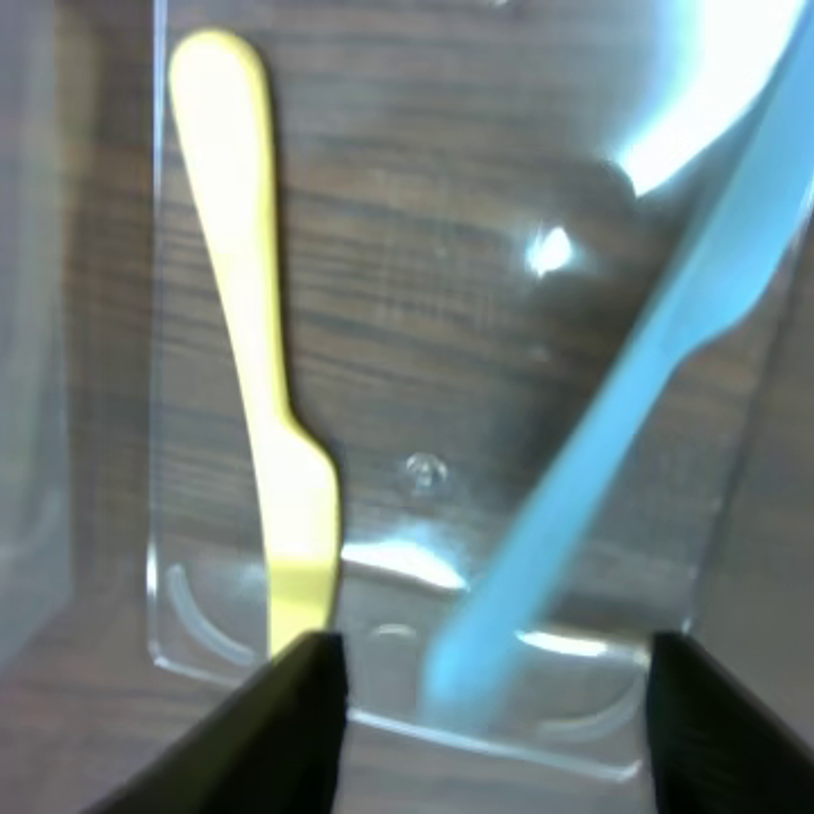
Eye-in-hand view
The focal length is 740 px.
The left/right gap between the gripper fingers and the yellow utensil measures 61 mm to the left.
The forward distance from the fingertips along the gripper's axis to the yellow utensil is 113 mm.
